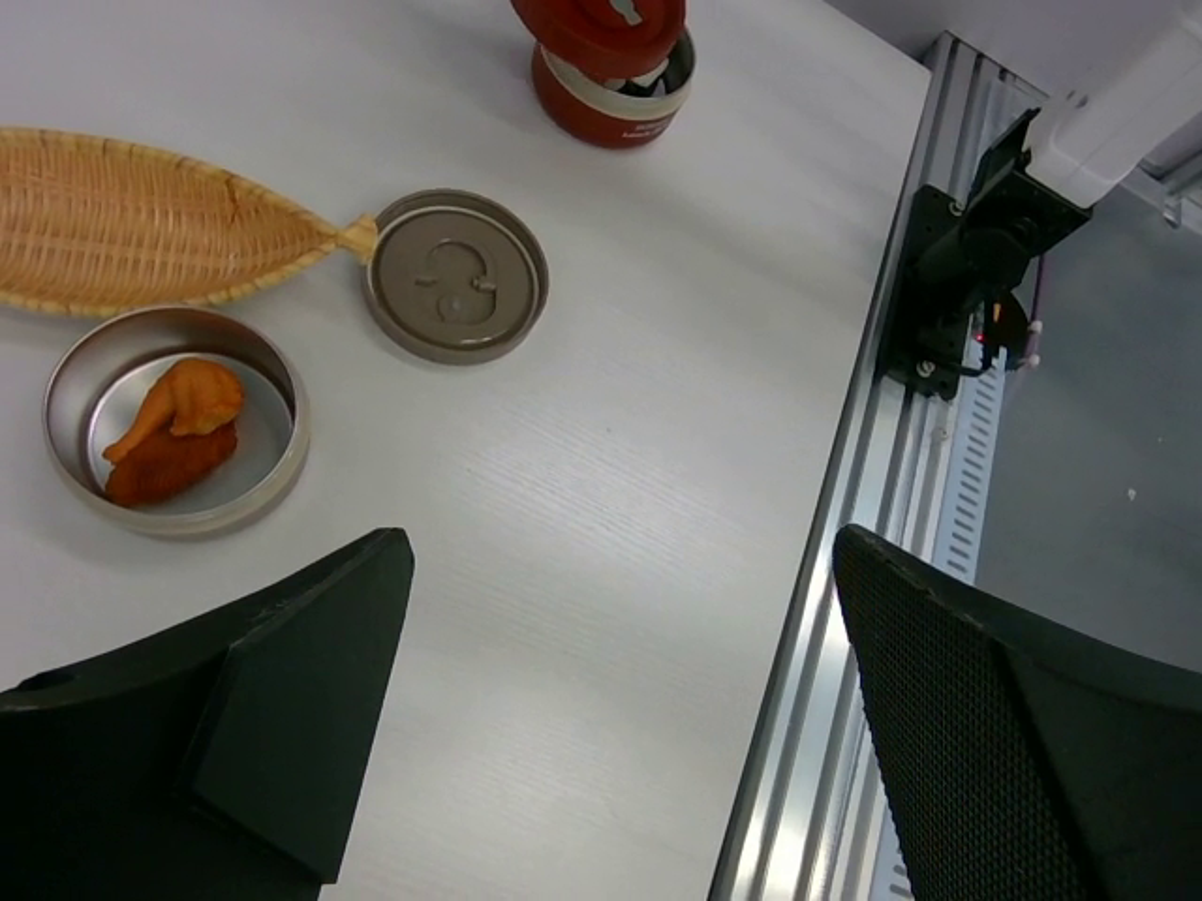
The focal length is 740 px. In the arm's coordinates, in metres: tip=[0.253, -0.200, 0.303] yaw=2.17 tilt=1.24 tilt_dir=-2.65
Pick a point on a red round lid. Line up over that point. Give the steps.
Red round lid: at (615, 38)
Spot straight below the gripper: (469, 657)
Offset right in the image ≈ 0.055 m
Offset up in the image ≈ 0.371 m
Image right, in the arm's axes = (cos(yaw), sin(yaw)) = (cos(2.17), sin(2.17)) = (-0.564, 0.826)
Image up, in the arm's axes = (-sin(yaw), cos(yaw)) = (-0.826, -0.564)
Move = offset right · image right + offset up · image up = 0.055 · (-0.564, 0.826) + 0.371 · (-0.826, -0.564) = (-0.337, -0.164) m
Target = tip + move = (0.253, -0.200) + (-0.337, -0.164) = (-0.084, -0.364) m
Length of the move = √((-0.337)² + (-0.164)²) = 0.375 m
Already lined up (within 0.02 m)? 0.375 ≥ 0.02, so no
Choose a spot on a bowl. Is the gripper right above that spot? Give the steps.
Bowl: at (106, 374)
Spot straight below the gripper: (469, 657)
Offset right in the image ≈ -0.199 m
Offset up in the image ≈ 0.132 m
Image right, in the arm's axes = (cos(yaw), sin(yaw)) = (cos(2.17), sin(2.17)) = (-0.564, 0.826)
Image up, in the arm's axes = (-sin(yaw), cos(yaw)) = (-0.826, -0.564)
Move = offset right · image right + offset up · image up = -0.199 · (-0.564, 0.826) + 0.132 · (-0.826, -0.564) = (0.003, -0.239) m
Target = tip + move = (0.253, -0.200) + (0.003, -0.239) = (0.256, -0.439) m
Length of the move = √(0.003² + (-0.239)²) = 0.239 m
Lined up (within 0.02 m)? 0.239 ≥ 0.02, so no
